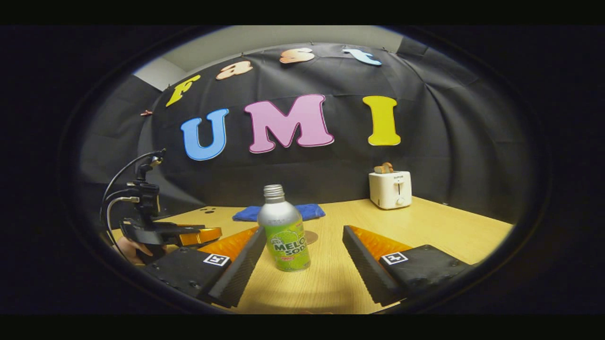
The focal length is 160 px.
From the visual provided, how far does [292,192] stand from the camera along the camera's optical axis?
2.314ft

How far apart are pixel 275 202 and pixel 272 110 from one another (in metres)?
0.59

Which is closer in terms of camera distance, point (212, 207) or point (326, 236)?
point (326, 236)

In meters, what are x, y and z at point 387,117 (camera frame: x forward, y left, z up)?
(0.575, -0.417, 0.356)

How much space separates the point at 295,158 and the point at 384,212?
0.44m

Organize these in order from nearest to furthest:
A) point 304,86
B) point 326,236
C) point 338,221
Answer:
point 326,236
point 338,221
point 304,86

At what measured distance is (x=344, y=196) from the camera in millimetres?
690

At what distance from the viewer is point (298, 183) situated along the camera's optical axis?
0.69 m

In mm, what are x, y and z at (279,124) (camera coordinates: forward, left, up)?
(638, 83, 304)

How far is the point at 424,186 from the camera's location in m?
0.62

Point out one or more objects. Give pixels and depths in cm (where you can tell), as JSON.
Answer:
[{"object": "pale plain room wall", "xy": [283, 40]}, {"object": "bottle", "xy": [285, 231], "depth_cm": 19.9}]

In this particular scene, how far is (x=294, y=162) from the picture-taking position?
0.67 metres

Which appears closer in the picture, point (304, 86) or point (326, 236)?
point (326, 236)

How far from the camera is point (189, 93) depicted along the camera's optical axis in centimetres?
62.0

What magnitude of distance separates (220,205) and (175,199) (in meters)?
0.34

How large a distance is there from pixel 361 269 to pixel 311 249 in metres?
0.23

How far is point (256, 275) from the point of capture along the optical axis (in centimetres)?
21.5

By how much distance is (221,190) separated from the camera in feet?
2.42
